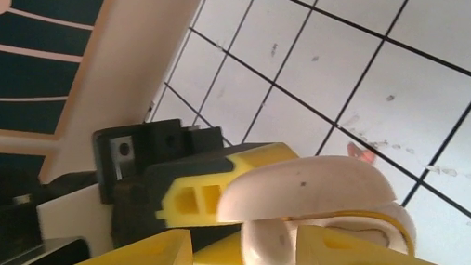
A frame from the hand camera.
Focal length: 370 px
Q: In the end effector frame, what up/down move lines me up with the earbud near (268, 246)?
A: down by 1.3 cm
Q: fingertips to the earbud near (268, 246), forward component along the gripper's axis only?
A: 1.2 cm
